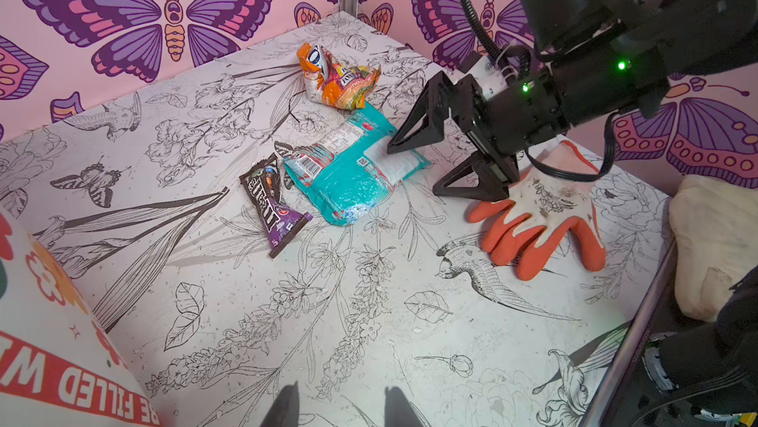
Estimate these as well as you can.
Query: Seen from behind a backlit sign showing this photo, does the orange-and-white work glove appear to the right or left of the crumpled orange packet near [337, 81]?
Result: Left.
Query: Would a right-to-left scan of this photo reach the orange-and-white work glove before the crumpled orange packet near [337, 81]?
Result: Yes.
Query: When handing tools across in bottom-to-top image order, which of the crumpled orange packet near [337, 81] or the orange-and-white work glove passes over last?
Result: The crumpled orange packet.
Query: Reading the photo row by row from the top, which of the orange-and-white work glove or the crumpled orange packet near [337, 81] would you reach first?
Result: The crumpled orange packet.
